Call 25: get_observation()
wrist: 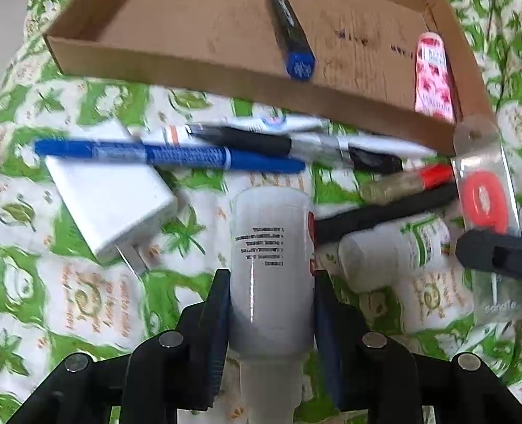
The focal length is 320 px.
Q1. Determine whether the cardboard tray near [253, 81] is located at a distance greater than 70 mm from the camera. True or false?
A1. true

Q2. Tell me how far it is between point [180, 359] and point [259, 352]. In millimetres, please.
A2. 31 mm

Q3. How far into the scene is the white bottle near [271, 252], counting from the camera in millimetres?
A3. 104 mm

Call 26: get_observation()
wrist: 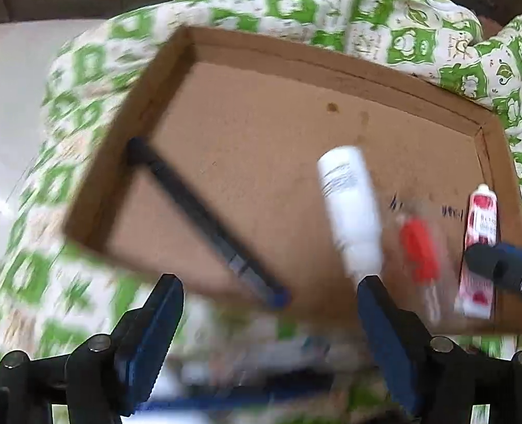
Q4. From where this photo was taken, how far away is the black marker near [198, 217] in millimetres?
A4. 189 mm

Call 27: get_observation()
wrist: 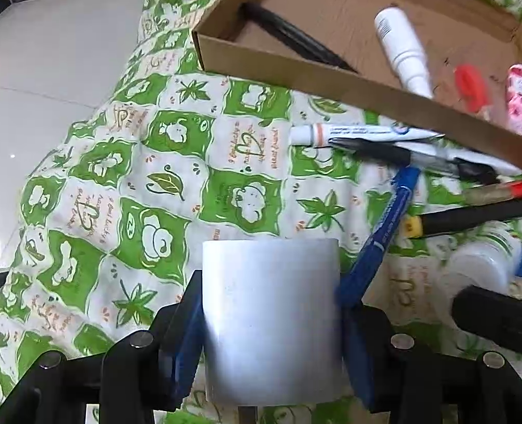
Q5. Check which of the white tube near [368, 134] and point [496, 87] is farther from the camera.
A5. point [496, 87]

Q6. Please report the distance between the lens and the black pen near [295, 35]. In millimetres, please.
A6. 222 mm

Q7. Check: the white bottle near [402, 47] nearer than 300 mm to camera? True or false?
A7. true

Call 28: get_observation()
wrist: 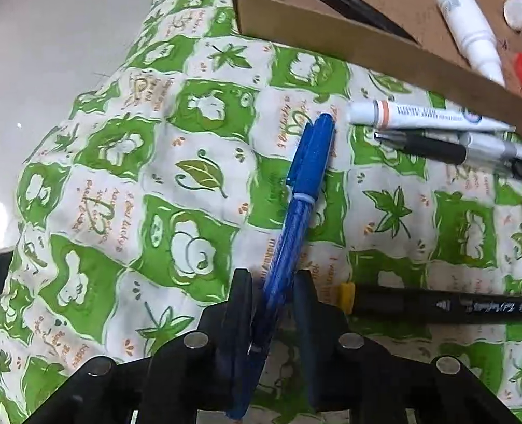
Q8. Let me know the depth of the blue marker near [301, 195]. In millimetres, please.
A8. 131 mm

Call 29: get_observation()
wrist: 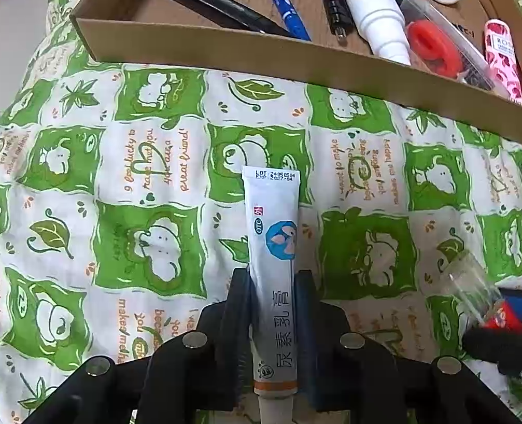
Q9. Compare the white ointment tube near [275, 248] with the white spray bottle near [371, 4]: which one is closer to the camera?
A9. the white ointment tube

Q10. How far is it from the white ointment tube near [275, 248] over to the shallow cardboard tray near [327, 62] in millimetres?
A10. 85 mm

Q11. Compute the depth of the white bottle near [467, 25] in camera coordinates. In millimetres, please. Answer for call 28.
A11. 149 mm

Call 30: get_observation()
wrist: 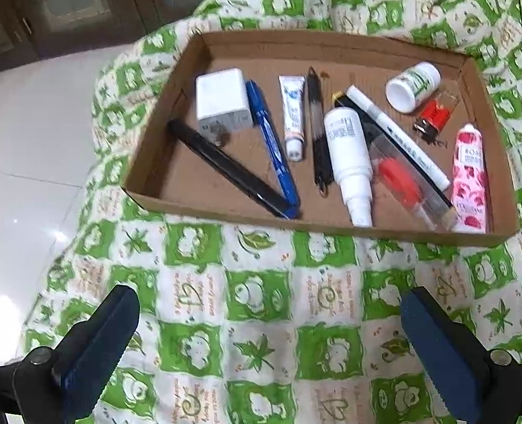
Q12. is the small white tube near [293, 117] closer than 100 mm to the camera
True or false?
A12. false

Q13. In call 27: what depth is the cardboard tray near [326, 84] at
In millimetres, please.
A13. 196 mm

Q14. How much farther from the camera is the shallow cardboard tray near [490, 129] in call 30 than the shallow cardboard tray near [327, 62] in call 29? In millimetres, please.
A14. 93 mm

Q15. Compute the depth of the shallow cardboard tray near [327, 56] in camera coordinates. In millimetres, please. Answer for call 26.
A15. 241 mm

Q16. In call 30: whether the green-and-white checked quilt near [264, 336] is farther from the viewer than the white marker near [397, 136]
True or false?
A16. false

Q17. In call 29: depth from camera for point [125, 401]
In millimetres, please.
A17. 65 mm

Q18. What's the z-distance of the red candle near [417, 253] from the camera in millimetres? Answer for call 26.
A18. 189 mm

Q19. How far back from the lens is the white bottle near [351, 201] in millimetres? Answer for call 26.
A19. 184 mm

